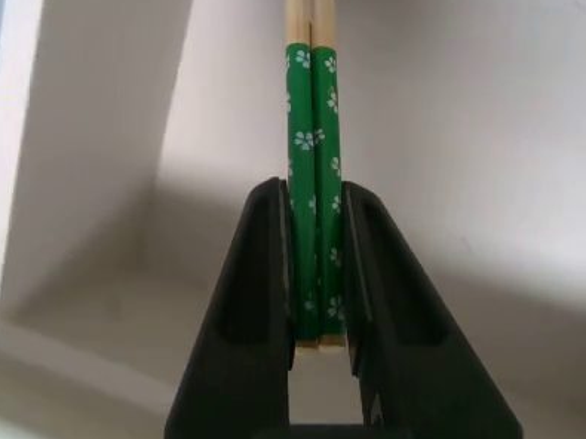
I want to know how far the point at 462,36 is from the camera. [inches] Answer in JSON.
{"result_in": 11.8}
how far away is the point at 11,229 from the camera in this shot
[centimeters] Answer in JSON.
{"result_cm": 21.6}
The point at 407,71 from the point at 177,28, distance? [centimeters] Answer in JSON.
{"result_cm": 14.7}
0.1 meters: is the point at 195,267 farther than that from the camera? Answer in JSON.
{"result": true}
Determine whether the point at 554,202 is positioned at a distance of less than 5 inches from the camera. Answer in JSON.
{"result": false}
